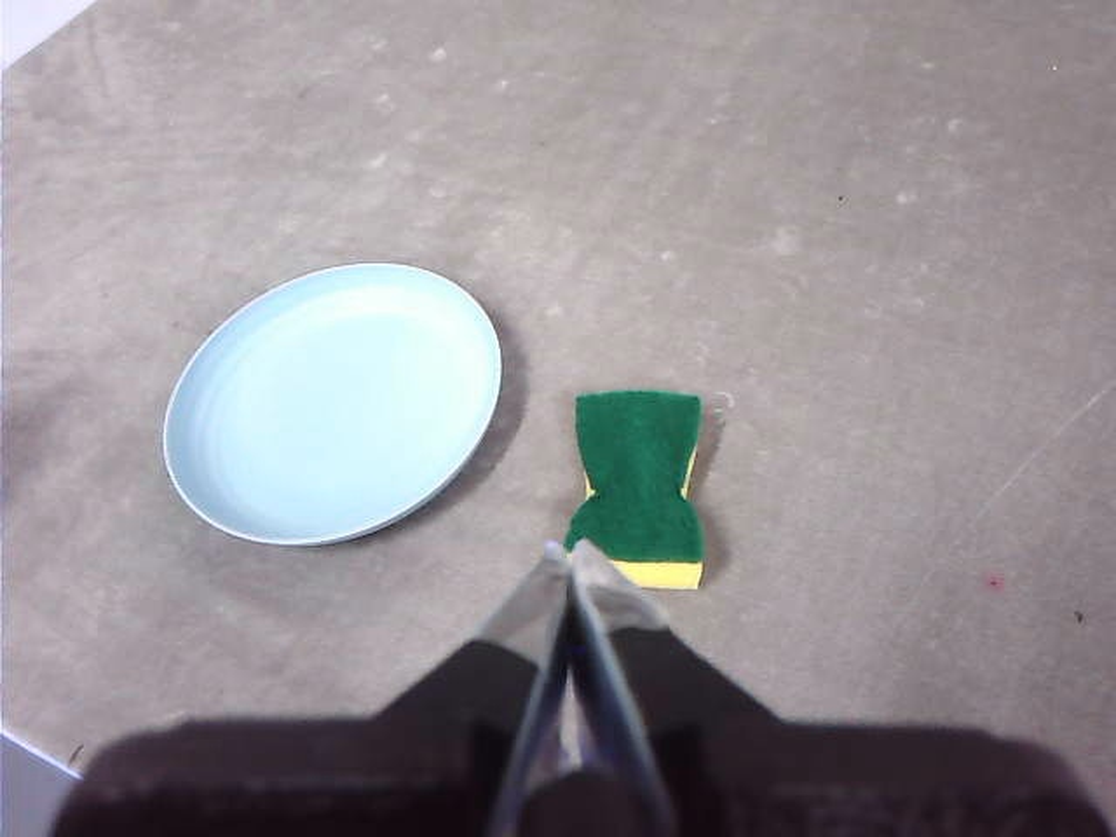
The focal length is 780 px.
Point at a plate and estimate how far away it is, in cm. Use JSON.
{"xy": [335, 401], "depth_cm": 48.2}
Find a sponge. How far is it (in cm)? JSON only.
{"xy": [637, 436], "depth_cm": 40.5}
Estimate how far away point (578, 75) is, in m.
0.65
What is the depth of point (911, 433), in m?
0.43
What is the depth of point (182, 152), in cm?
65.3
